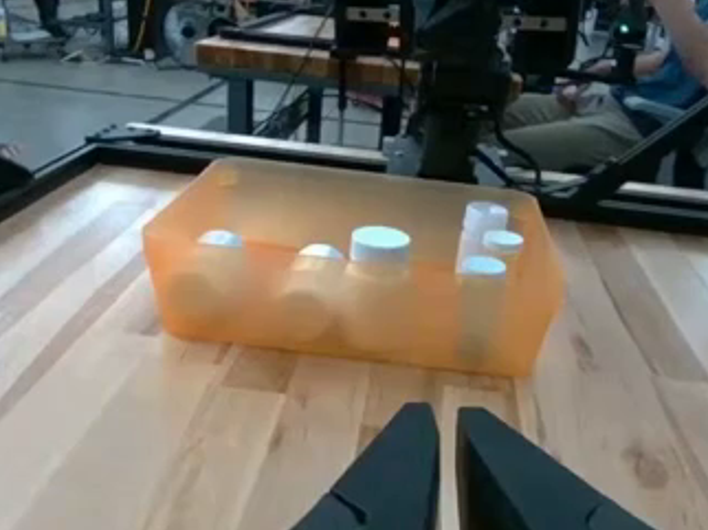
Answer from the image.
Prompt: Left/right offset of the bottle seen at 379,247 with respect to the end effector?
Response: left 0.6 in

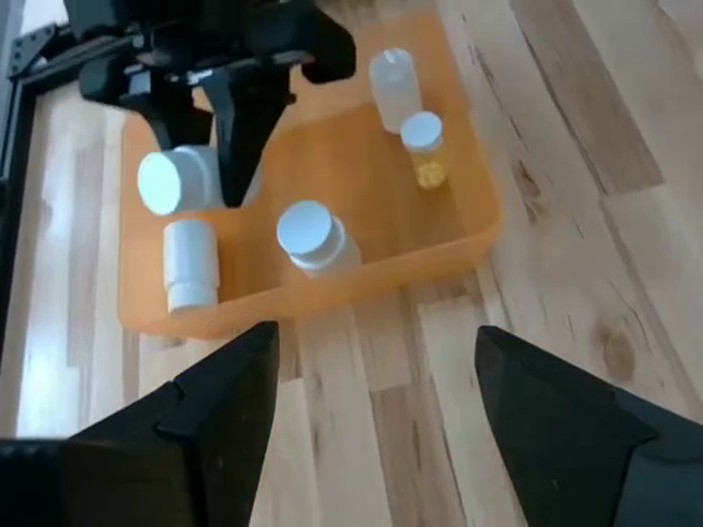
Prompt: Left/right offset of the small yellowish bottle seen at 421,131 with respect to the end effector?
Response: right 1.5 in

